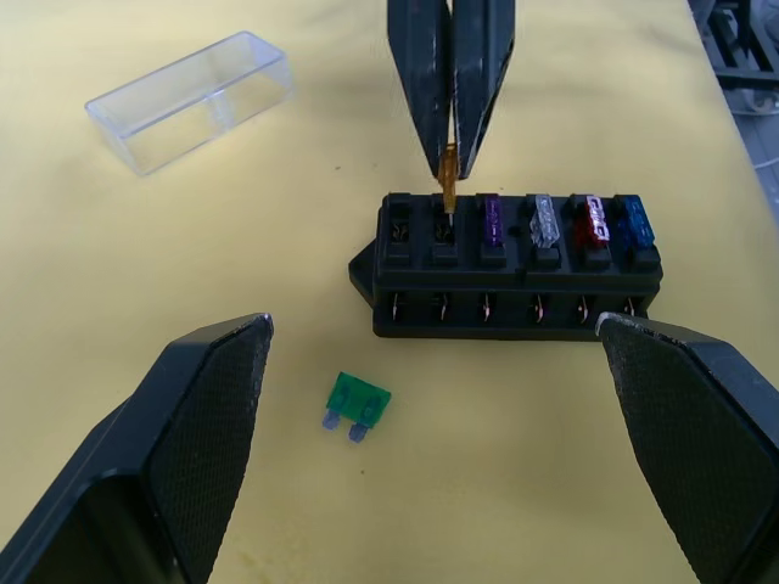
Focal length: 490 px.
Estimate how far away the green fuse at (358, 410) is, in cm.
15.4
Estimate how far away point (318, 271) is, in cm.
19.3
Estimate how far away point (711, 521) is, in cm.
6.8
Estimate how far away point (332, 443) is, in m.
0.150
